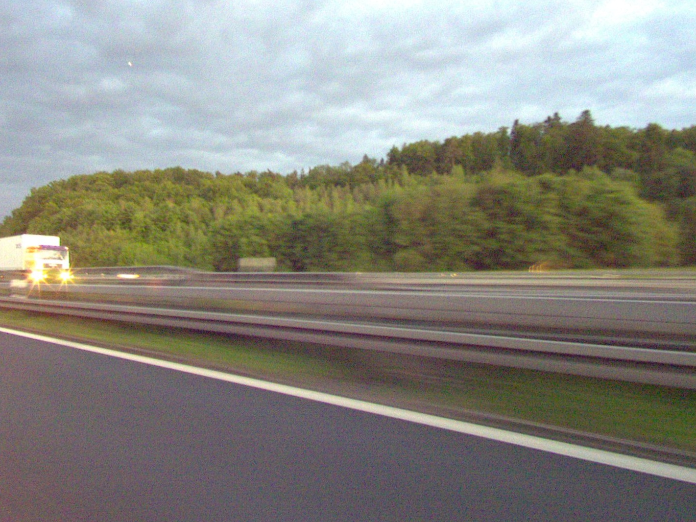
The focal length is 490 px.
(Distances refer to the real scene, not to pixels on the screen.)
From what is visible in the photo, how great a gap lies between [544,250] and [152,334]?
7230 cm

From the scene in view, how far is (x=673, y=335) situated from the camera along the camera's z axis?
17.8 feet

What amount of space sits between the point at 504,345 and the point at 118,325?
921 centimetres

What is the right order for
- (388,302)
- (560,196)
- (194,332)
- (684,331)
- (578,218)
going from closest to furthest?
(684,331) → (388,302) → (194,332) → (560,196) → (578,218)

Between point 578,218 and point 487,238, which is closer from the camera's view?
point 487,238

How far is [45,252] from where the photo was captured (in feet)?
116

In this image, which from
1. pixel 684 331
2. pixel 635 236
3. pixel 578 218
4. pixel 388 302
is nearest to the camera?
pixel 684 331

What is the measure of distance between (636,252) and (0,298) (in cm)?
7689

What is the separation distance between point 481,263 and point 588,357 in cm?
7699

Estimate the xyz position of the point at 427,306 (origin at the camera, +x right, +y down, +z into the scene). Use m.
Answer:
(0.95, 0.54, 6.06)

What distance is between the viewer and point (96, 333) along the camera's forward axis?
1104 centimetres

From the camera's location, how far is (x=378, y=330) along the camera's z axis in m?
6.18

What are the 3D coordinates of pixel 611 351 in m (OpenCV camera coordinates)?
(2.41, 0.81, 4.79)

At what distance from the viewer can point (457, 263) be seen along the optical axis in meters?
75.7

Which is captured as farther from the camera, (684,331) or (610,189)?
(610,189)

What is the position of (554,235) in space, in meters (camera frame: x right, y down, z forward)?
(31.12, -3.81, 78.31)

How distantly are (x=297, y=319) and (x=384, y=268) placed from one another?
232ft

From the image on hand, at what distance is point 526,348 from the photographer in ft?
17.1

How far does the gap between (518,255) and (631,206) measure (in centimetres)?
1648

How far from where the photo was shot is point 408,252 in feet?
249

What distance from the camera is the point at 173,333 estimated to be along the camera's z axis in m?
10.00

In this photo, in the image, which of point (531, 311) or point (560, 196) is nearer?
point (531, 311)

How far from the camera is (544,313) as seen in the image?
5.41 meters
